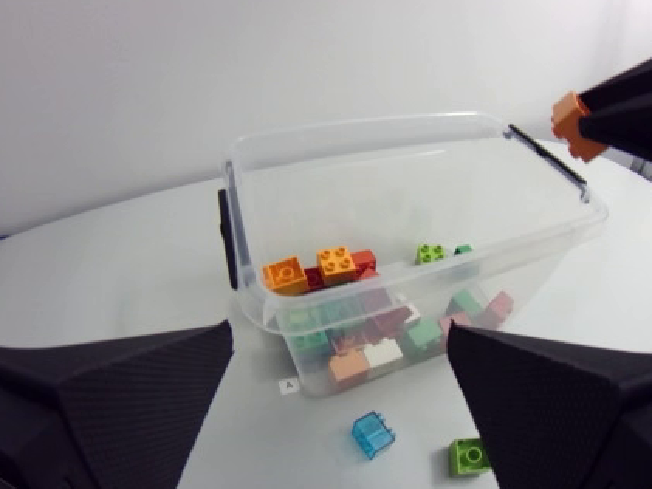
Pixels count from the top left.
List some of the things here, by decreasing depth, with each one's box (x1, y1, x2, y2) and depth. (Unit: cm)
- green toy brick: [417, 244, 444, 263], 40.0 cm
- clear plastic storage box: [225, 113, 607, 395], 39.2 cm
- red toy brick: [304, 266, 325, 292], 36.0 cm
- red toy brick: [479, 291, 514, 328], 28.8 cm
- white toy brick: [362, 339, 403, 378], 27.0 cm
- green toy brick: [398, 319, 443, 357], 26.5 cm
- translucent blue toy brick: [352, 412, 395, 460], 24.6 cm
- green toy brick: [446, 291, 483, 319], 24.0 cm
- green toy brick: [449, 438, 491, 477], 23.4 cm
- red toy brick: [369, 306, 412, 337], 22.3 cm
- green toy brick: [288, 331, 333, 356], 21.3 cm
- green toy brick: [322, 297, 364, 323], 16.6 cm

